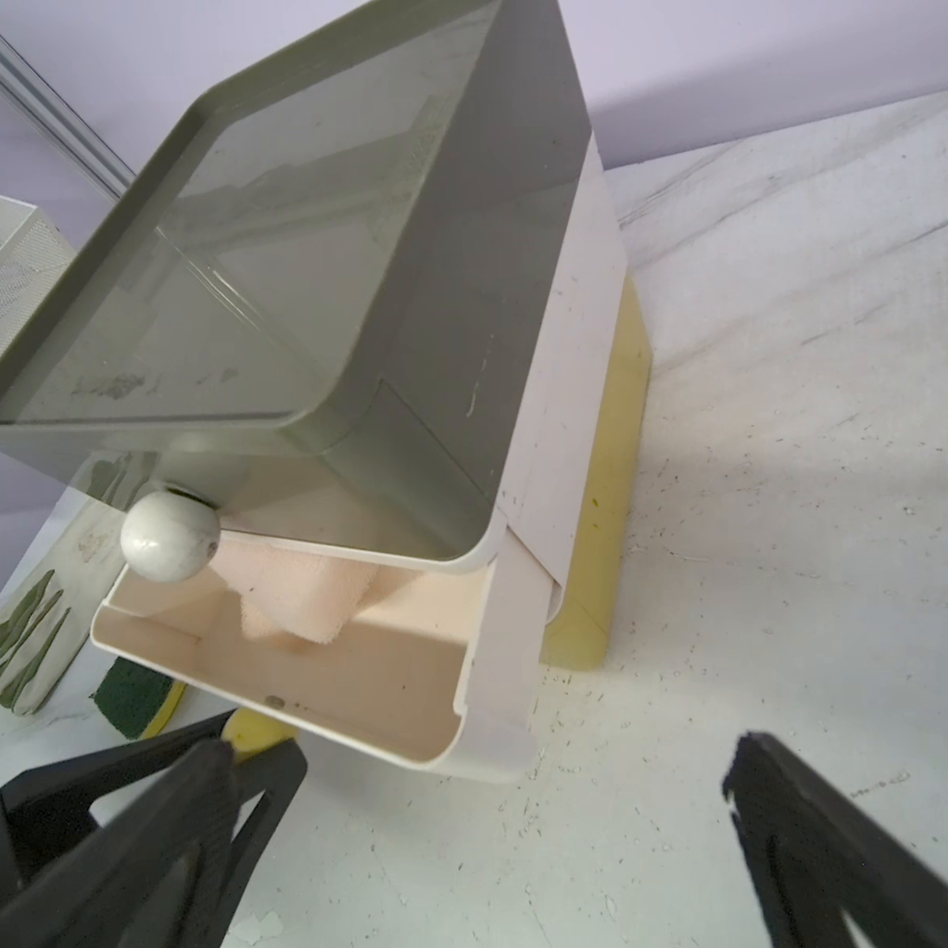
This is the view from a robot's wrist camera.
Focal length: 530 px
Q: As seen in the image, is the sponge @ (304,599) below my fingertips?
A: no
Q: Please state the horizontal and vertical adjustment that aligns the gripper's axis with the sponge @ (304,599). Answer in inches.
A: left: 2.8 inches, then down: 2.0 inches
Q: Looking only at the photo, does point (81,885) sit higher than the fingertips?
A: no
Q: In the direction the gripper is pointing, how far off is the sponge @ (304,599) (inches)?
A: approx. 4.1 inches
